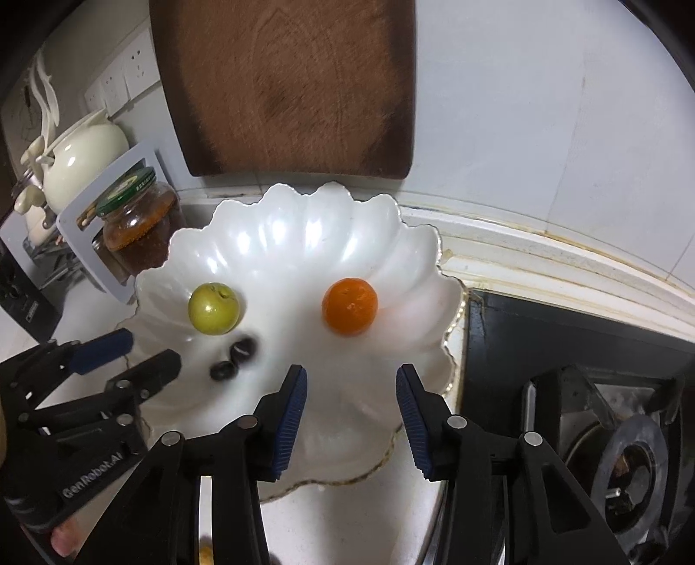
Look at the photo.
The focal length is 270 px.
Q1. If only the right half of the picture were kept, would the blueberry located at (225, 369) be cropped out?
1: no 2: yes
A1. 2

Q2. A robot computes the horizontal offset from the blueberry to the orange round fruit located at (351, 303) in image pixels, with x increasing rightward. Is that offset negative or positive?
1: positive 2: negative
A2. 1

